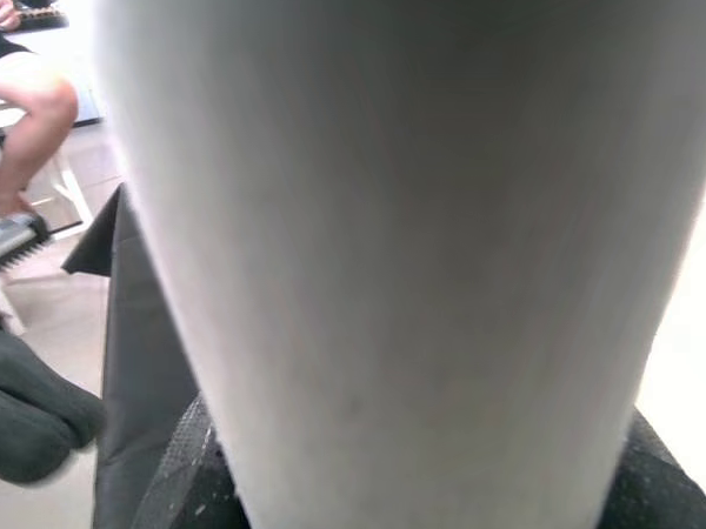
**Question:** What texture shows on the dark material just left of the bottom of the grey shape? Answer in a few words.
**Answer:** A fine mesh

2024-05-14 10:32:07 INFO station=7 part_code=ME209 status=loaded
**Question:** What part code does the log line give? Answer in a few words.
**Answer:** ME209

**Question:** Give me the range from the camera to pixel 320,394. (in cm)
**Answer:** 5.6 cm

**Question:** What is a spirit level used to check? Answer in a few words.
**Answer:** Whether a surface is level or plumb

**Question:** Range to the spot at 387,247? (in cm)
**Answer:** 4.8 cm

**Question:** Based on this photo, what's the distance between the spot at 387,247 and pixel 363,34? (in cm)
**Answer:** 2.0 cm

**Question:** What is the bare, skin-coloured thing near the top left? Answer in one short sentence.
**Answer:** It is a person's bare leg.

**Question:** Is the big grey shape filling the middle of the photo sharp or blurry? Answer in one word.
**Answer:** Blurry

